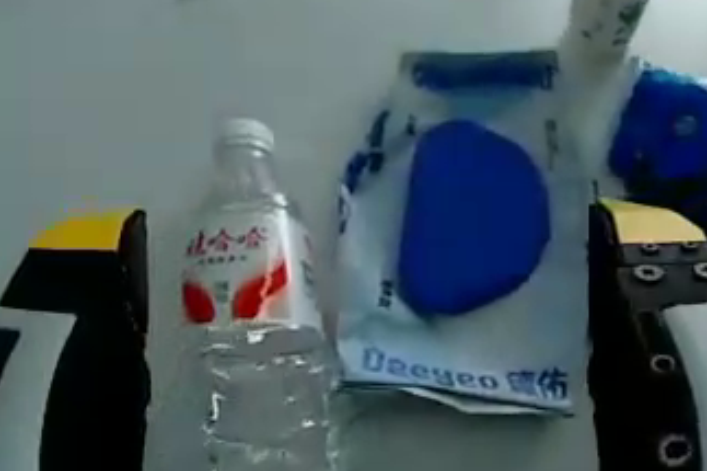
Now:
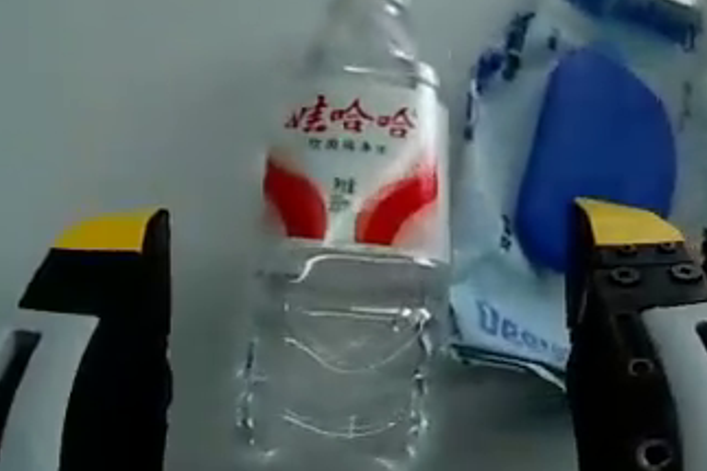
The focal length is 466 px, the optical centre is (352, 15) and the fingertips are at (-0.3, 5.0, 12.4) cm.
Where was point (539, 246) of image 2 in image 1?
[424, 298]
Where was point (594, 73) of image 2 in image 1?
[453, 142]
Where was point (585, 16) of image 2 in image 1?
[440, 94]
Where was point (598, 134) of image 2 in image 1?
[465, 194]
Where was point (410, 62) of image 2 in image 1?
[266, 193]
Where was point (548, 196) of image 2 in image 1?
[423, 257]
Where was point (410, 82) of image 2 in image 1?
[267, 207]
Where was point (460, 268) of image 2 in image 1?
[347, 327]
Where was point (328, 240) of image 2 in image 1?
[217, 323]
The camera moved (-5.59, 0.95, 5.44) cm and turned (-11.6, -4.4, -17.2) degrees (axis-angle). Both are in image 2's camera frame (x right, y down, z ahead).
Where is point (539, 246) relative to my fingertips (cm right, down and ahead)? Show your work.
Same point in image 1: (424, 298)
Lens distortion: too large to triangulate
Depth by eye ~ 14.3 cm
Right of the camera ~ 6.7 cm
Down from the camera ~ 8.3 cm
From the fingertips = (right, down, depth) - fingertips = (6.7, 8.3, 14.3) - (-0.3, 5.0, 12.4) = (7.0, 3.3, 1.9) cm
Between the fingers? no
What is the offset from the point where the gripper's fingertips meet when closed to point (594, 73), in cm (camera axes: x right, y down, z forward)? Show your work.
Same point in image 1: (453, 142)
Lens distortion: too large to triangulate
Depth by eye ~ 19.9 cm
Right of the camera ~ 11.5 cm
Down from the camera ~ 2.8 cm
From the fingertips = (right, down, depth) - fingertips = (11.5, 2.8, 19.9) - (-0.3, 5.0, 12.4) = (11.8, -2.2, 7.5) cm
Between the fingers? no
